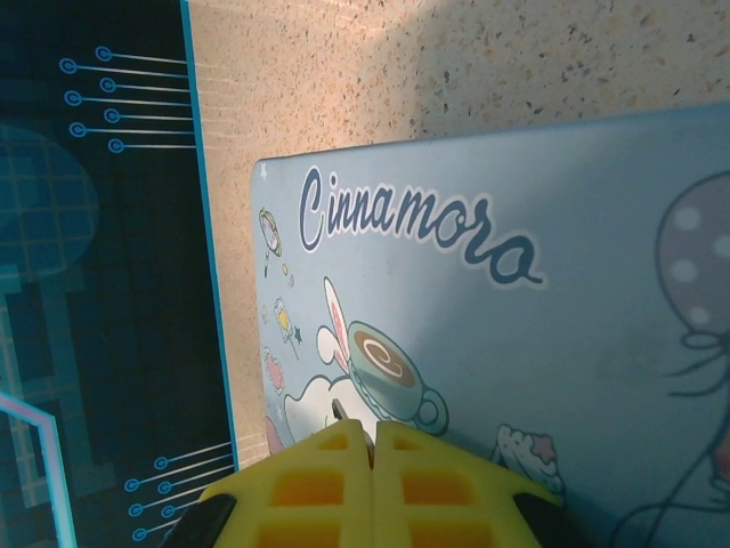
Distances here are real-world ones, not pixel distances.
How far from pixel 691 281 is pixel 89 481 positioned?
708mm

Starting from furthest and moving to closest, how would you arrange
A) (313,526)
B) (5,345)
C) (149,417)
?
(149,417), (5,345), (313,526)

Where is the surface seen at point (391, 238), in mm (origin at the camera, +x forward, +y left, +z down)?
(92, -5, -8)

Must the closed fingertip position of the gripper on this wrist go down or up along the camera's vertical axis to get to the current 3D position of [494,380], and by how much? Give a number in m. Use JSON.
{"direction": "up", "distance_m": 0.018}

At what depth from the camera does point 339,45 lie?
0.24 meters

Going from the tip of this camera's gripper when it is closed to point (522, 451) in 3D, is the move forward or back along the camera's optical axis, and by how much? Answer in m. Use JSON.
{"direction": "back", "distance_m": 0.023}

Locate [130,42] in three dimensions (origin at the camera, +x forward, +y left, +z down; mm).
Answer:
(556, 297, -297)

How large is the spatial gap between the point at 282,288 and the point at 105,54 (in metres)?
0.57

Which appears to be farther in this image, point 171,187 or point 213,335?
point 213,335

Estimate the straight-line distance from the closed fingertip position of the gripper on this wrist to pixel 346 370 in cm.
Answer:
2.6

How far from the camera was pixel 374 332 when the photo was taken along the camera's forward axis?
101 mm

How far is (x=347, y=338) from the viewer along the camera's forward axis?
0.11 m

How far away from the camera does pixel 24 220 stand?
0.52m

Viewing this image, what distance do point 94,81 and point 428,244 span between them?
0.62 metres

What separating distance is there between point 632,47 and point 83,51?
2.035ft

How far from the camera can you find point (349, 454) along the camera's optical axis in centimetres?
7.5

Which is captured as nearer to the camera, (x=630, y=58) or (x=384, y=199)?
(x=384, y=199)

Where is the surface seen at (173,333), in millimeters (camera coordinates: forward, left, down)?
(614, 266, 76)

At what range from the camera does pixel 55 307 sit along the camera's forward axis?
540mm

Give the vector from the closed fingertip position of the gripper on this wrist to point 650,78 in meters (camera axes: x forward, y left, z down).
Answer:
(0.022, -0.072, -0.087)

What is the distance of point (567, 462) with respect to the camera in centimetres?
6.4

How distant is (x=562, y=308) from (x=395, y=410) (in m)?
0.05

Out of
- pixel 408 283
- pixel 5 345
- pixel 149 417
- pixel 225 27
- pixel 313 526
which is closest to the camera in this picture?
pixel 313 526

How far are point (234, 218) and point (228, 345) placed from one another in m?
0.17

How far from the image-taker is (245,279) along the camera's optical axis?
0.45 metres

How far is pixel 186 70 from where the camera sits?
1.948 ft

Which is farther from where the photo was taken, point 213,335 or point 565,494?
point 213,335
